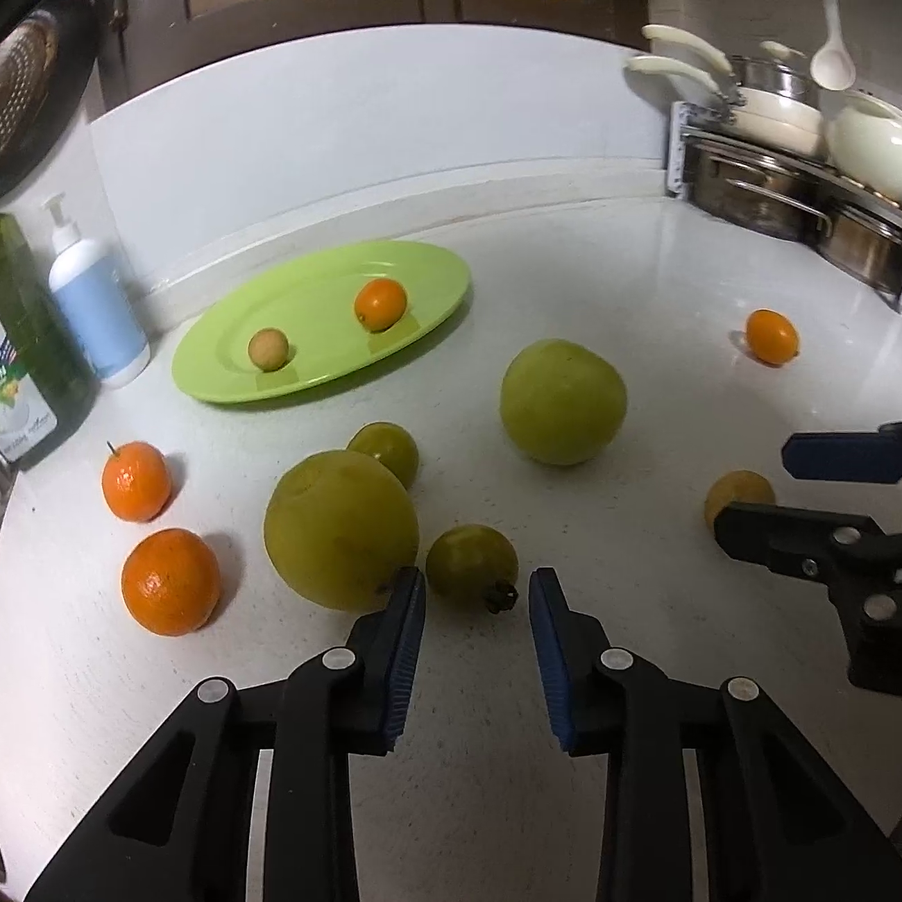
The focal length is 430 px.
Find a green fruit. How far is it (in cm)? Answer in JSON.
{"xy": [563, 399], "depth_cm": 14.4}
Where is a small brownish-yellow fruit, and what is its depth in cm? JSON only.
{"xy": [270, 343], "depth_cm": 22.3}
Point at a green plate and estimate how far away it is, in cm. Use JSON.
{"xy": [305, 299], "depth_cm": 30.1}
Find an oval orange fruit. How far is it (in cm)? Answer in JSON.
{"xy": [170, 577], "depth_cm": 11.4}
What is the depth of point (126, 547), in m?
0.160
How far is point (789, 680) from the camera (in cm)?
10.4
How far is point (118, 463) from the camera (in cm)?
15.2
